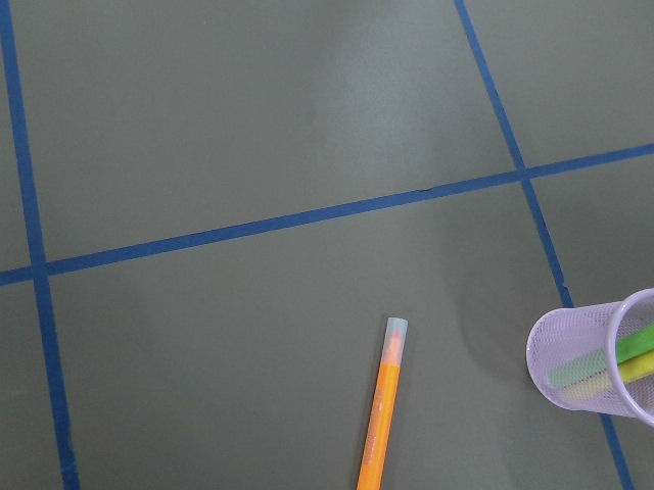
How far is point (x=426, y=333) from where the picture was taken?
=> 15.0 in
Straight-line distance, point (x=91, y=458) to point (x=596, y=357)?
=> 13.7 in
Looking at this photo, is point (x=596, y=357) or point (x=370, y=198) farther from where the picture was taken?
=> point (x=370, y=198)
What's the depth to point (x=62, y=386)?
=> 12.9 in
